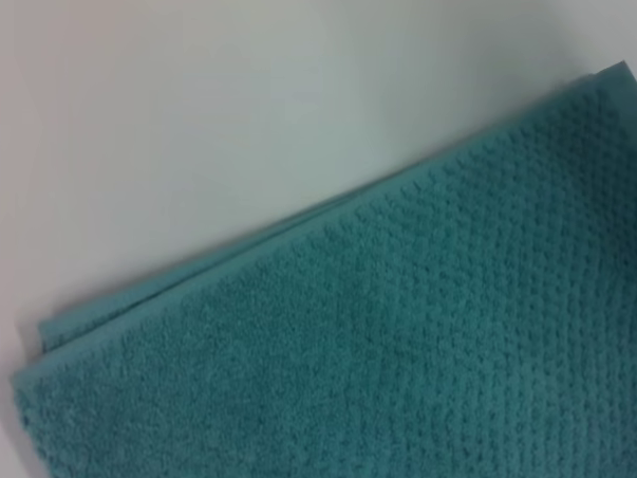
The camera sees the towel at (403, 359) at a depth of 25 cm.
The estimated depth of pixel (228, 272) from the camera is 24 cm.
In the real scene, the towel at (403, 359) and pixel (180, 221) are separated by 10 cm, point to point.
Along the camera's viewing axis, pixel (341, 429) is 25 cm out.
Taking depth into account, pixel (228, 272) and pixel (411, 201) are 8 cm apart.
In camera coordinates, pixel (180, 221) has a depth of 24 cm.
